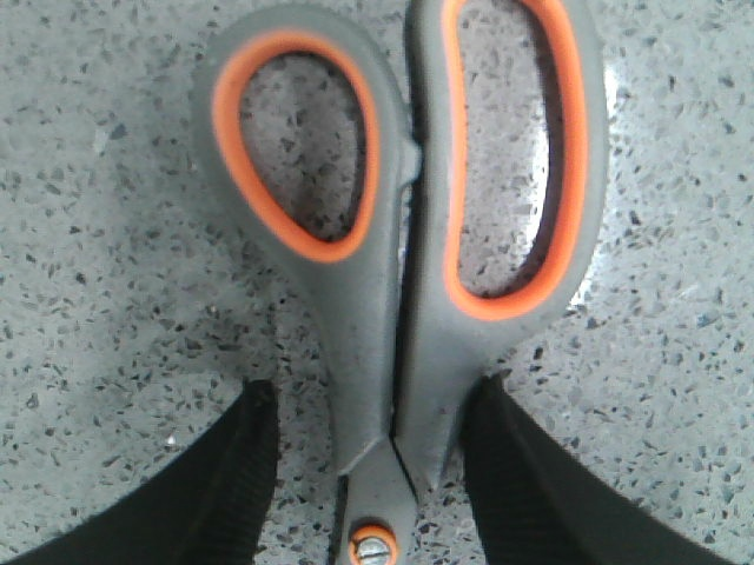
Prompt: relative position of the whole scissors at [394, 438] wrt fingertips in gripper coords
Report lengths in millimetres.
Response: Go 4 mm to the right, 7 mm down and 4 mm forward.

